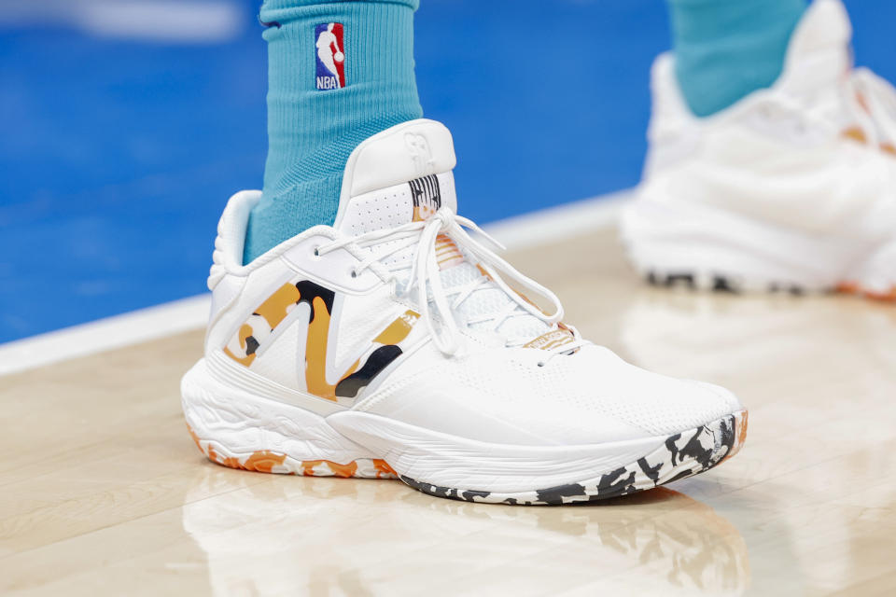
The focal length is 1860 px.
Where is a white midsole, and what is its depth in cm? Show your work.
Pixel: (390, 441)
Endpoints: (185, 411), (655, 449)
Apparent size = sqrt((655 - 185)^2 + (449 - 411)^2) = 472 px
Actual size: about 25.5 cm
Distance = focal length * actual size / apparent size = 1860 * 25.5 / 472 = 100.5 cm
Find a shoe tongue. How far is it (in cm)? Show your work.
Pixel: (398, 178)
Endpoints: (334, 227), (451, 138)
Apparent size = sqrt((451 - 334)^2 + (227 - 138)^2) = 147 px
Actual size: about 8.0 cm
Distance = focal length * actual size / apparent size = 1860 * 8.0 / 147 = 101.2 cm
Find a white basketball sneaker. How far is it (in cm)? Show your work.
Pixel: (429, 358)
Endpoints: (210, 284), (728, 456)
Apparent size = sqrt((728 - 210)^2 + (456 - 284)^2) = 546 px
Actual size: about 29.5 cm
Distance = focal length * actual size / apparent size = 1860 * 29.5 / 546 = 100.5 cm
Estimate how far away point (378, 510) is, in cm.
97.4
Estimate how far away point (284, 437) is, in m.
1.036
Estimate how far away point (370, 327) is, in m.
1.003
